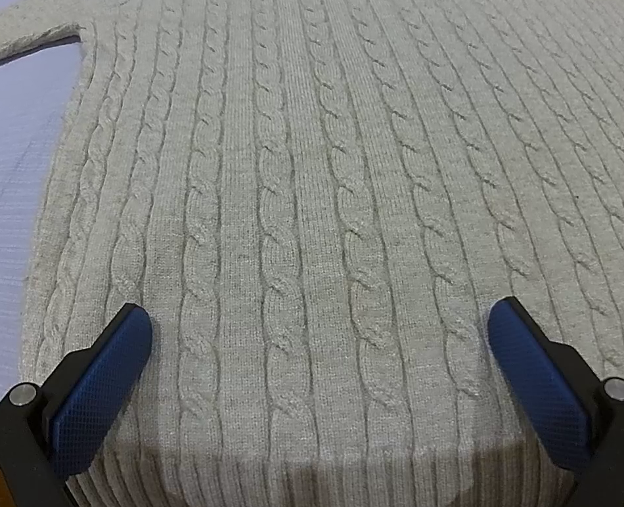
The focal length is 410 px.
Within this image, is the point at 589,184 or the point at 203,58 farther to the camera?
the point at 203,58

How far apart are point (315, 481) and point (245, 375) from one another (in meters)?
0.03

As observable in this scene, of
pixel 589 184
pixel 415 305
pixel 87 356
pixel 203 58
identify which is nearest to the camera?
pixel 87 356

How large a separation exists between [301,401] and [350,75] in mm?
125

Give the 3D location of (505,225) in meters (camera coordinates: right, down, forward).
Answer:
(0.062, -0.007, 0.119)

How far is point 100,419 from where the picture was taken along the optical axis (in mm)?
75

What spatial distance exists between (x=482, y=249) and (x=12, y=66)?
272 millimetres

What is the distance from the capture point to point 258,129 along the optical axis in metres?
0.14

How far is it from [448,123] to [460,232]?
0.162 ft

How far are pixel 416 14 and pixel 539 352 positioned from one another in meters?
0.18

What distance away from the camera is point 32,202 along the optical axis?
129 mm

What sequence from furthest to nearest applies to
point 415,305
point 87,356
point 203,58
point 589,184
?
1. point 203,58
2. point 589,184
3. point 415,305
4. point 87,356

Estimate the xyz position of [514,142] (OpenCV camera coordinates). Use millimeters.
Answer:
(77, -40, 137)

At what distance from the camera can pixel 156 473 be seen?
0.09 metres

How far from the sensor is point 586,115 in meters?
0.15

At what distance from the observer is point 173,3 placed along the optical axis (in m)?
0.19

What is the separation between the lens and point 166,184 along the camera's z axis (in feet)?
0.41

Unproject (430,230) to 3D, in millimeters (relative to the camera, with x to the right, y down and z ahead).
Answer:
(35, -6, 118)

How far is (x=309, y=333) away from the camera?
0.10 m

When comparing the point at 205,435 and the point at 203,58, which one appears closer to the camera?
the point at 205,435

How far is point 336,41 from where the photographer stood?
0.553ft

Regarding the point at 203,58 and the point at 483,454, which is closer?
the point at 483,454

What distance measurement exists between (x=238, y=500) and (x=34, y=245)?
99 mm
